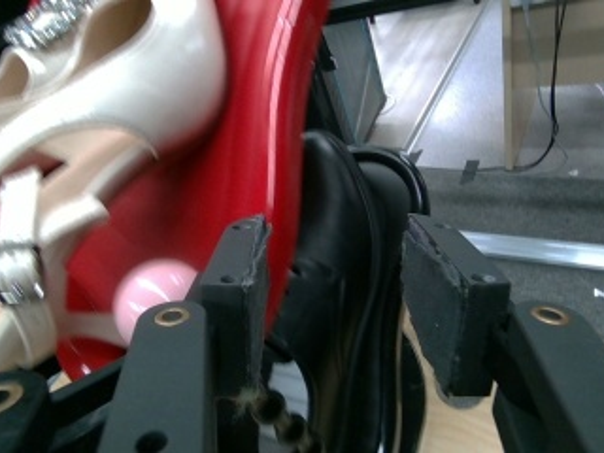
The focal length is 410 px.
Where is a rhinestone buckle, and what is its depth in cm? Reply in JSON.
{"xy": [14, 257], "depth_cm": 11.3}
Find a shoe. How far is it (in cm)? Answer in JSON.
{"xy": [134, 108], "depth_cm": 15.5}
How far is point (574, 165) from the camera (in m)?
1.442
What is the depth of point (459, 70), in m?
2.170
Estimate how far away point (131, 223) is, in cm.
20.4
